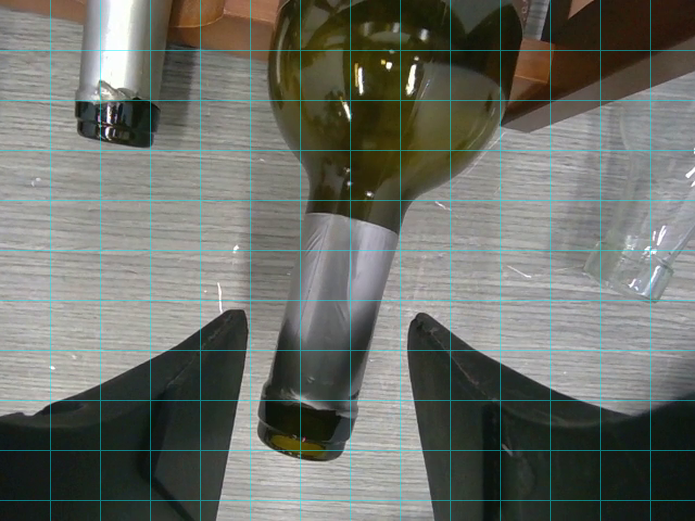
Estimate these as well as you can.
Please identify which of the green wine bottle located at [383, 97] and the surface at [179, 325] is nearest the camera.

The green wine bottle located at [383, 97]

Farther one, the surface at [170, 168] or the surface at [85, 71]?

The surface at [170, 168]

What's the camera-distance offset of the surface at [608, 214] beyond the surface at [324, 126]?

9.5 cm

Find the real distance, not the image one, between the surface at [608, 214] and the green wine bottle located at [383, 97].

15.2 cm

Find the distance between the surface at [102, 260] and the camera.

20.9 cm

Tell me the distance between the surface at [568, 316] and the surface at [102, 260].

21.8 cm

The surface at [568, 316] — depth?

22.4 cm

